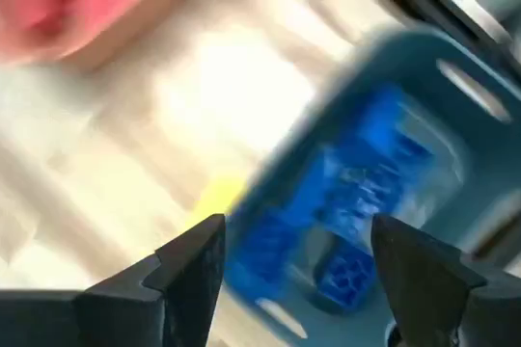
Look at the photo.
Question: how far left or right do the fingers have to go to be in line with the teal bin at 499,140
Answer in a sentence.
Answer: To line the gripper up with the teal bin at 499,140, it needs to move 6.4 inches right.

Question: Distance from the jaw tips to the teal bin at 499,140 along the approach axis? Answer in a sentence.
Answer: Looking down the gripper's axis, the fingertips are behind the teal bin at 499,140 by 5.1 inches.

